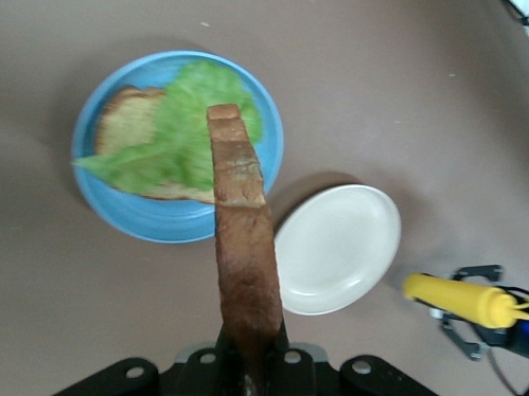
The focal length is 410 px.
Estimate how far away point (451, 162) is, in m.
0.61
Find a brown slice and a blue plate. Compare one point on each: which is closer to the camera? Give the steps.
Brown slice: at (244, 230), depth ≈ 11.8 cm
Blue plate: at (178, 221), depth ≈ 44.0 cm
Comparison: 11.8 < 44.0
Closer to the camera: brown slice
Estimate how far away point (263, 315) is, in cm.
11.8
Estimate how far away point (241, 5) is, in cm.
39.2
